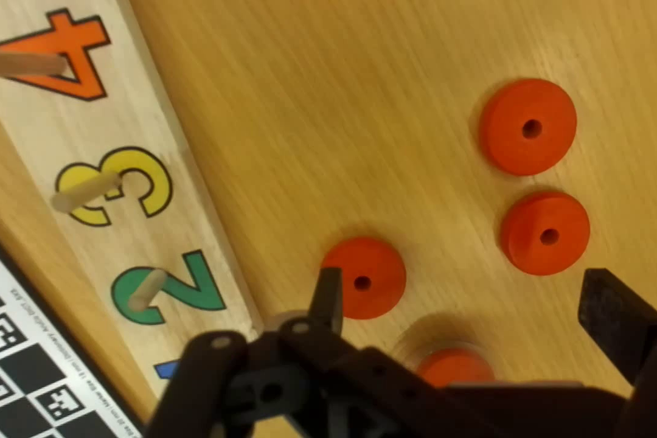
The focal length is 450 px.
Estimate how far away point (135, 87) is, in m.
0.152
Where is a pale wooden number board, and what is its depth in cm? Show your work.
Pixel: (129, 125)
Endpoints: (52, 207), (189, 149)
Apparent size = √((189 − 52)² + (207 − 149)²) = 149 px
Actual size ≈ 4.8 cm
Distance from the camera = focal length × actual size ÷ apparent size = 450 × 4.8 ÷ 149 = 14.5 cm
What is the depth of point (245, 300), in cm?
18.6
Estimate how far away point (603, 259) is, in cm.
19.9
